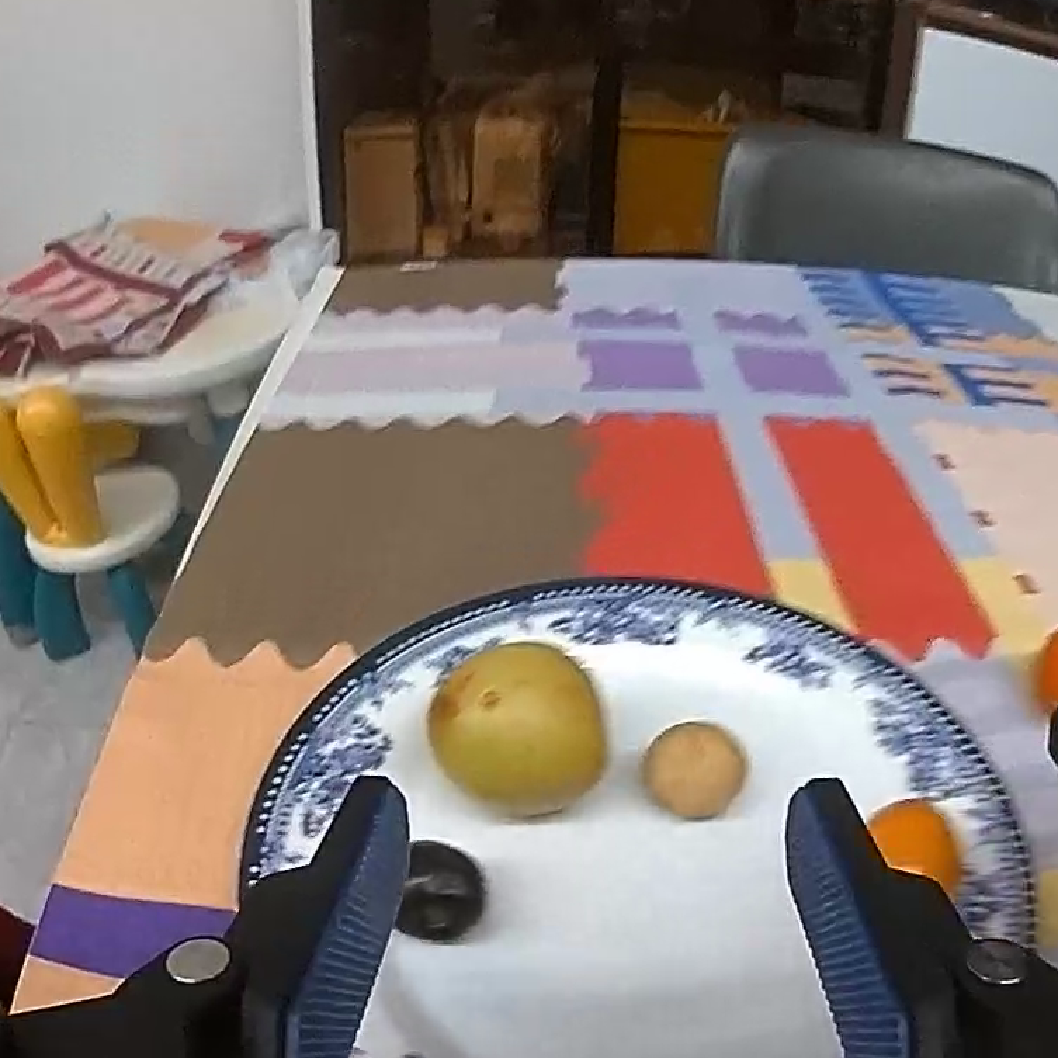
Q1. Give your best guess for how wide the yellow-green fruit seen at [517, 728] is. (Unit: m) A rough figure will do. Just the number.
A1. 0.04

